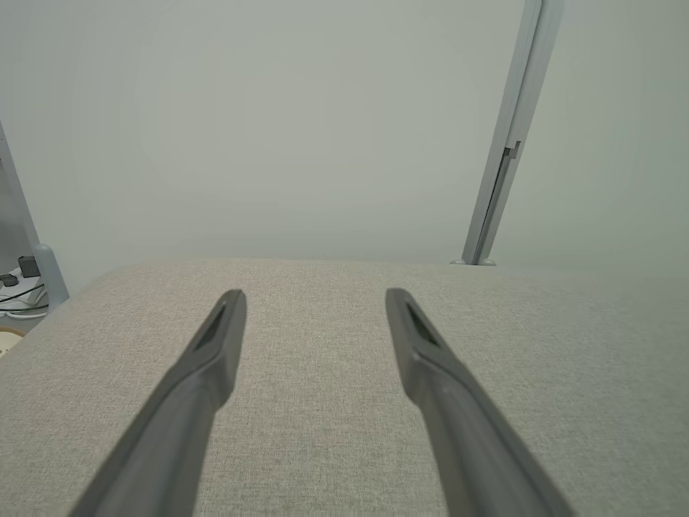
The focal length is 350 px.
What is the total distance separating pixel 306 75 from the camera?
64.1 centimetres

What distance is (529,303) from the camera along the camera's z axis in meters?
0.41

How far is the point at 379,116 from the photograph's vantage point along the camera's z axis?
681 millimetres

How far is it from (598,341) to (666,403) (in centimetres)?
7.8

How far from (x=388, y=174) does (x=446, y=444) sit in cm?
69.9

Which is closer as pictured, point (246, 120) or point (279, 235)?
point (246, 120)

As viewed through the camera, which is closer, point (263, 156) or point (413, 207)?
point (263, 156)

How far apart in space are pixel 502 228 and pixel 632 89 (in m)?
0.35

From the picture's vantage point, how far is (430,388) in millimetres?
75

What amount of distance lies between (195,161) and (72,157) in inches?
9.77

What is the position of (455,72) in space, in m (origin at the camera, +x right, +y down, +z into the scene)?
(0.202, -0.338, 0.657)

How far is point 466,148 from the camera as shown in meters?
0.72

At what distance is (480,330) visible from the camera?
0.35m

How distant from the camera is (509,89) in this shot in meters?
0.68

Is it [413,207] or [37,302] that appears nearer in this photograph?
[413,207]

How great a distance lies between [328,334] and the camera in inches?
13.12

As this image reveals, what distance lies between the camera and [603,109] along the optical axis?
70.0 cm

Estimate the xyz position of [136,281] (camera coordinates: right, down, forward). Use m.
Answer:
(-0.262, 0.028, 0.424)

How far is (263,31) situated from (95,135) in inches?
14.91

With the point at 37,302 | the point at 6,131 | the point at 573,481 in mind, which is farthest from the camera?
the point at 37,302

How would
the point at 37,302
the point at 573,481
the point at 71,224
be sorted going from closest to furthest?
the point at 573,481, the point at 71,224, the point at 37,302

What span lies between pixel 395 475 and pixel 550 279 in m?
0.38

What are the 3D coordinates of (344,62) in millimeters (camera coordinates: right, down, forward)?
(1, -349, 637)
